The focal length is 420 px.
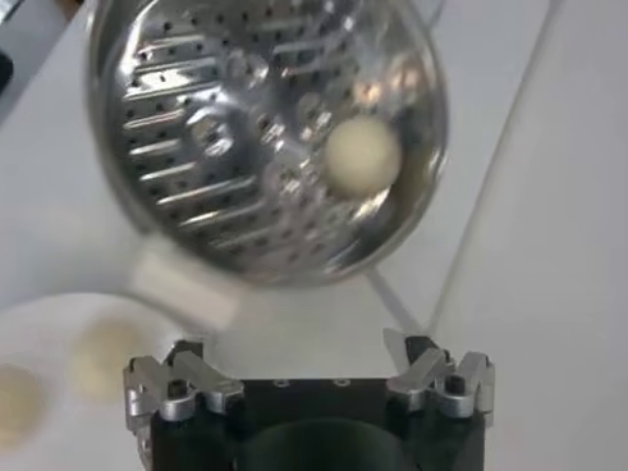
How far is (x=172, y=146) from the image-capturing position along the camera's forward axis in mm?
356

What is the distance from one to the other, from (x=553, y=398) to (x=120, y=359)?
64.3 cm

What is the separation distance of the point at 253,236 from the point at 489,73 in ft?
1.713

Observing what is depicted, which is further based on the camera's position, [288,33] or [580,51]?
[580,51]

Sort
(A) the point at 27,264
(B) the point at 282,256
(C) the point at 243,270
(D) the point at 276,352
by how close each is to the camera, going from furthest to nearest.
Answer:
(D) the point at 276,352 > (A) the point at 27,264 > (B) the point at 282,256 > (C) the point at 243,270

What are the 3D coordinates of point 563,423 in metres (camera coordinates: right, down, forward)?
(0.392, 0.296, 0.685)

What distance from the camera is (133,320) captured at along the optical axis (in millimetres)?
450

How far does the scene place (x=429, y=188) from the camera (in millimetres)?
368

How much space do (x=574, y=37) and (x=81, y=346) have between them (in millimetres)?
895

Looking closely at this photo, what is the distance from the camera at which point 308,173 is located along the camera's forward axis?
399 millimetres

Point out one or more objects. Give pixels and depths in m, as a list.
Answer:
- steamer (164, 76): 0.355 m
- baozi (363, 152): 0.387 m

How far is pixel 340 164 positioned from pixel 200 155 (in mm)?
126

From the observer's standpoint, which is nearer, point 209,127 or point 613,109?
point 209,127

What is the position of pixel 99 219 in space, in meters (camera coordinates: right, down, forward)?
(-0.245, -0.018, 0.461)

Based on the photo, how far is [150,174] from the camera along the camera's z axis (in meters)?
0.347

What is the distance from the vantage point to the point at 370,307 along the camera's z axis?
1.896 ft

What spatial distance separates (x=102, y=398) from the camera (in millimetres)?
442

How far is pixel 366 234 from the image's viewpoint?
0.387 metres
